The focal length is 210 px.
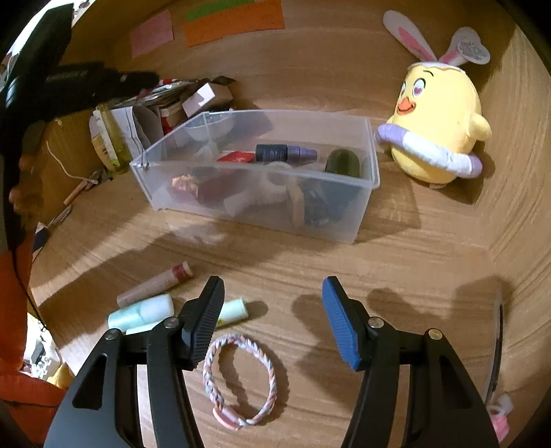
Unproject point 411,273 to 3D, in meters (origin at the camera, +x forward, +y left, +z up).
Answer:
(0.161, -0.127, -0.041)

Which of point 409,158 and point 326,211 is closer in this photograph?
point 326,211

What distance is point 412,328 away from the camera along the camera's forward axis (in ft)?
0.42

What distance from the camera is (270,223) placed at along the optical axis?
0.21 m

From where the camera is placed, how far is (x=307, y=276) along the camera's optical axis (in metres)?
0.17

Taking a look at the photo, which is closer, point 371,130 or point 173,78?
point 371,130

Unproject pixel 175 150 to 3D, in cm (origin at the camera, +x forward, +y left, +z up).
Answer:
(26.5, 13.6, 11.2)

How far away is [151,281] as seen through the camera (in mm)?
167

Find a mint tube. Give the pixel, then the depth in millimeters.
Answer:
(141,315), 143 millimeters

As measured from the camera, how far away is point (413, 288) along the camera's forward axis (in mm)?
151

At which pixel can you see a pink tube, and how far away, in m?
[155,282], 0.167 m

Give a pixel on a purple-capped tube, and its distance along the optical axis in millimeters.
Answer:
(285, 152), 278 millimeters

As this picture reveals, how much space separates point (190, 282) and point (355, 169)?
7.94 inches

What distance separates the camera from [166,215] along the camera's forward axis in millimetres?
252

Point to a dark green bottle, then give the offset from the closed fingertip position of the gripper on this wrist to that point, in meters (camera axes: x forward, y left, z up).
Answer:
[342,164], offset (0.088, -0.077, 0.108)

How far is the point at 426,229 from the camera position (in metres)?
0.19

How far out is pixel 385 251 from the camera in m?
0.18

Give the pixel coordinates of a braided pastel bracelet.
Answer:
[240, 378]

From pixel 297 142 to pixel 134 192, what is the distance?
28.0 cm

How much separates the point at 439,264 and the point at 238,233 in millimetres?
210

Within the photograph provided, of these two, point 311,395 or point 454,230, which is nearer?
point 311,395

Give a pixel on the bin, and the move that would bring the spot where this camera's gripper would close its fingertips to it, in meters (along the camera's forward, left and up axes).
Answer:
(362, 206), offset (0.025, -0.069, 0.054)

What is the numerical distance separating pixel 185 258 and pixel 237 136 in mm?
214
